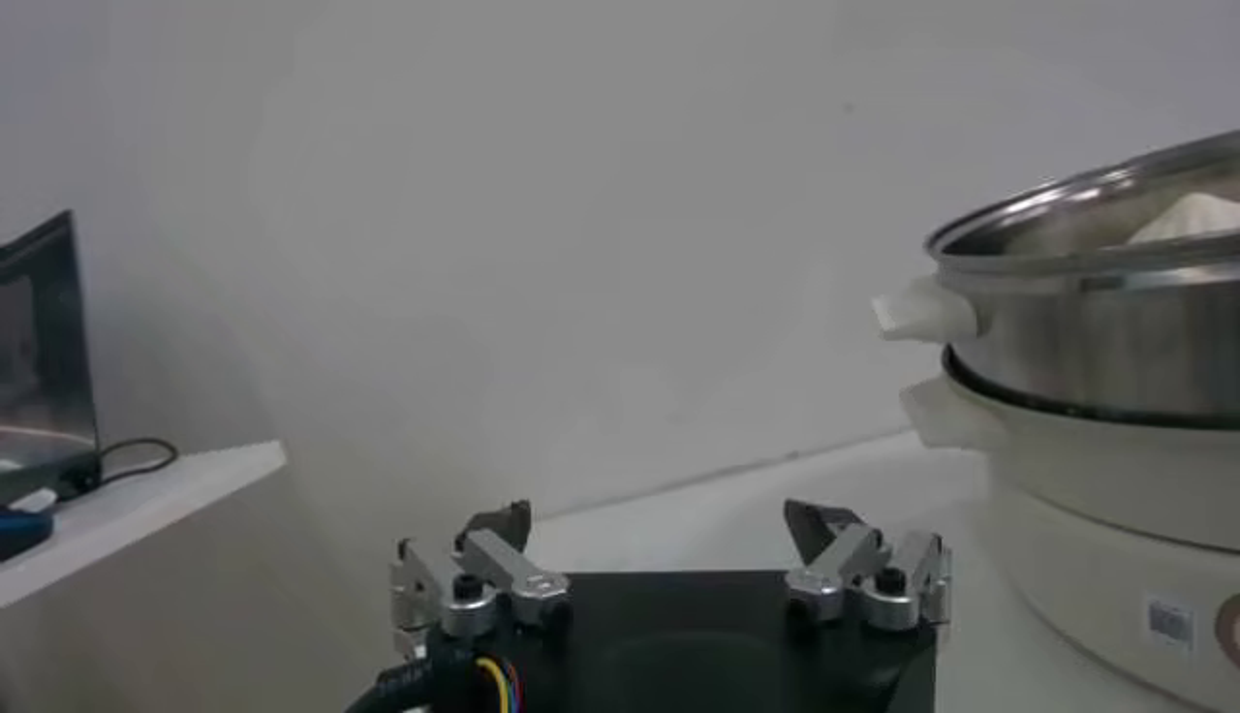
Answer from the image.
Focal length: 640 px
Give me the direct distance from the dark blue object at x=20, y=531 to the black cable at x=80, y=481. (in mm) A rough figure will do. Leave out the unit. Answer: 184
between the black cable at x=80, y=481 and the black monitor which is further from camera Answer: black monitor
